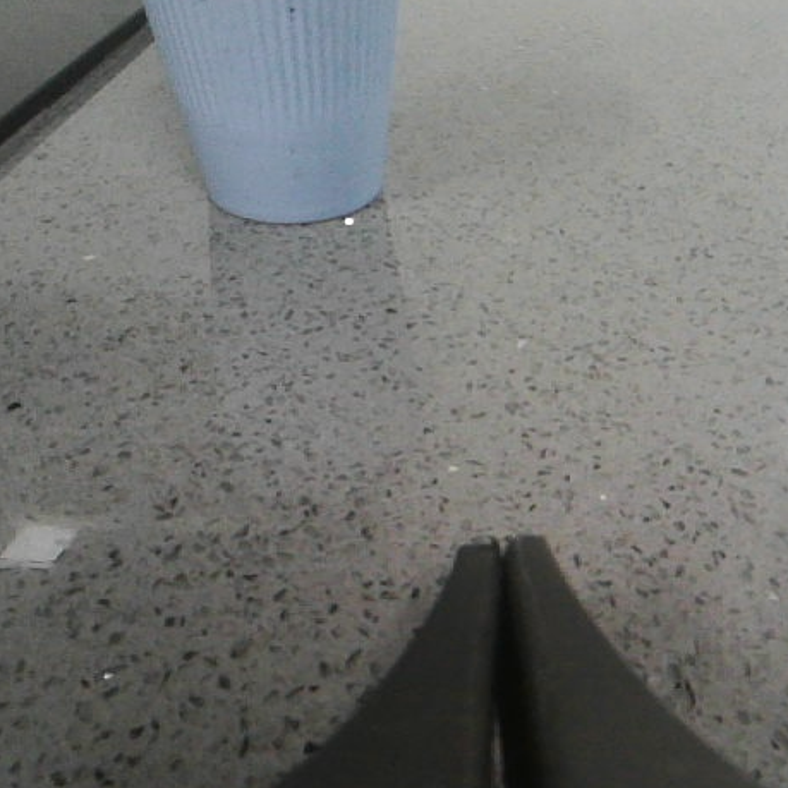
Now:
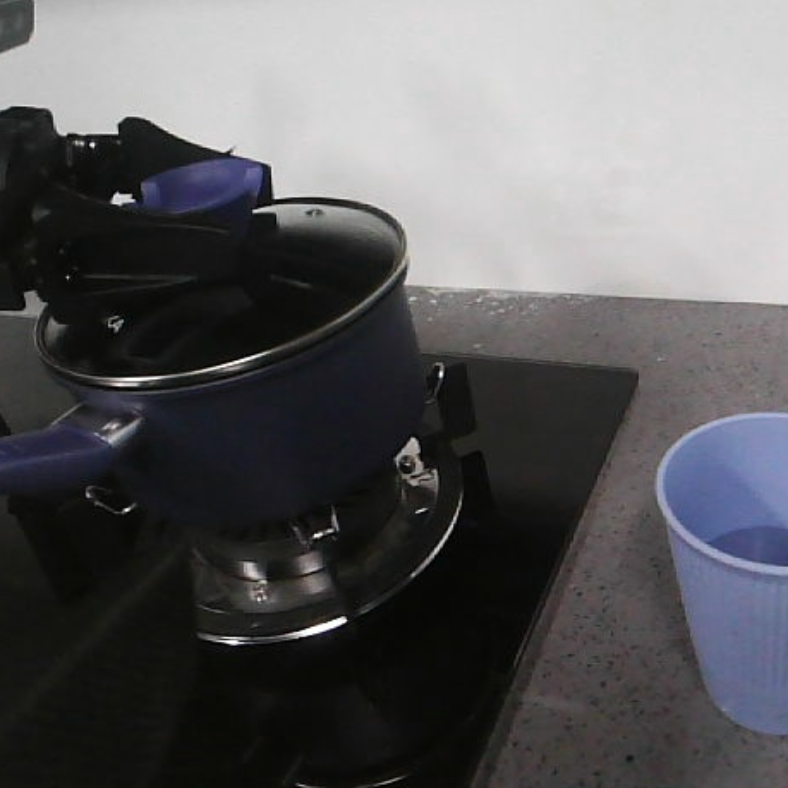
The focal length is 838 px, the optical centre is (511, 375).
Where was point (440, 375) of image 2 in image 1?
out of view
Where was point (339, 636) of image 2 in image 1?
out of view
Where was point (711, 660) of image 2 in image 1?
[188, 89]
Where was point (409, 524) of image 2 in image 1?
out of view
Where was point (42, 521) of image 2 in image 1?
out of view
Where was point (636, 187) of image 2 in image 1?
out of view
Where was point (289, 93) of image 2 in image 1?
out of view
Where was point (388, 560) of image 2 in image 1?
out of view
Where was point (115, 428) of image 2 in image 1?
out of view
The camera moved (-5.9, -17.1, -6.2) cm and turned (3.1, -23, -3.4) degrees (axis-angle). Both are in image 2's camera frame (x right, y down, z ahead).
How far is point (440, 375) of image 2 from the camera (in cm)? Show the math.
In image 1: out of view, so can't triangulate
Depth: about 45.2 cm
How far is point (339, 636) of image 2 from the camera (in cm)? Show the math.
In image 1: out of view, so can't triangulate
Depth: about 39.0 cm
